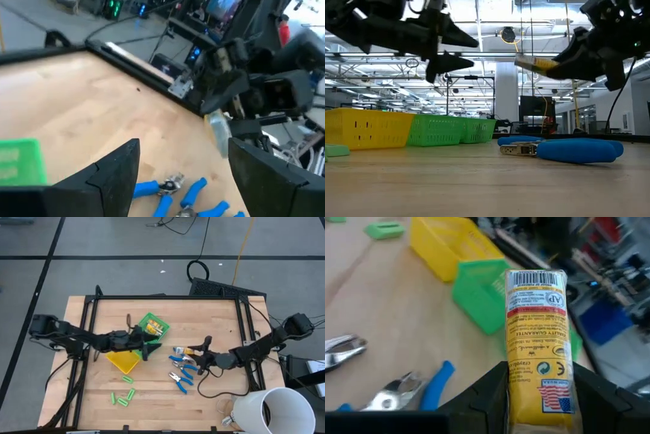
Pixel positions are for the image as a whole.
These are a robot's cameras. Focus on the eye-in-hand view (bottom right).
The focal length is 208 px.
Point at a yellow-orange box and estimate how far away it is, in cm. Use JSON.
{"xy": [537, 339], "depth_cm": 9.2}
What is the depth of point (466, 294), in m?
0.309
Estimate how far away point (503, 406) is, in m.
0.084
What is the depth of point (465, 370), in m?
0.257
